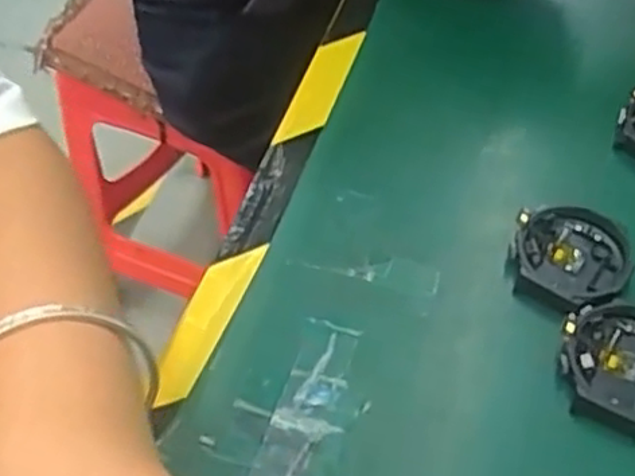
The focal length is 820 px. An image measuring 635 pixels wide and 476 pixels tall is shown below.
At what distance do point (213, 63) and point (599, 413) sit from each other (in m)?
0.489

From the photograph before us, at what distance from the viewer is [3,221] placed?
0.886 ft

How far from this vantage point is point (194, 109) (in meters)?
0.731

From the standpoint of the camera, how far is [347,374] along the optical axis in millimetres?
317

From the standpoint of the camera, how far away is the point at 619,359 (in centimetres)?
31.5

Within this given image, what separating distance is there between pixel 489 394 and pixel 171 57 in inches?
20.16

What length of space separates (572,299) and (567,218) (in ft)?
0.141

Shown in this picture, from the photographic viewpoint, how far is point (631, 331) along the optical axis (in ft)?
1.049

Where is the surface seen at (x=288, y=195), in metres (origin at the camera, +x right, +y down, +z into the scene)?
(-0.012, -0.020, 0.379)

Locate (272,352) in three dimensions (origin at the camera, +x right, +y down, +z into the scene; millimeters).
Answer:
(-17, 45, 323)

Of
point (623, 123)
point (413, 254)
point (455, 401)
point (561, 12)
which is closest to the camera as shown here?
point (455, 401)

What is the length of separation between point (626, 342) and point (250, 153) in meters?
0.457

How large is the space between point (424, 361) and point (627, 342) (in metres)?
0.081

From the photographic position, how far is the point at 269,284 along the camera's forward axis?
0.345m

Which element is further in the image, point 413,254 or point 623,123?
point 623,123

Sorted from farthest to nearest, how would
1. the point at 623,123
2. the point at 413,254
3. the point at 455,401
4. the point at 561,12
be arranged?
the point at 561,12, the point at 623,123, the point at 413,254, the point at 455,401

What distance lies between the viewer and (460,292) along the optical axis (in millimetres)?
339

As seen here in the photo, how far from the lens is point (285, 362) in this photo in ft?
1.054

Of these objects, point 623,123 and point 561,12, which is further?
point 561,12

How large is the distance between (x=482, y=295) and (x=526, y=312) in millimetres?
20

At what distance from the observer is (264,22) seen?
0.665 meters

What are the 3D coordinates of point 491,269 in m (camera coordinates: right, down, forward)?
(0.075, 0.013, 0.346)
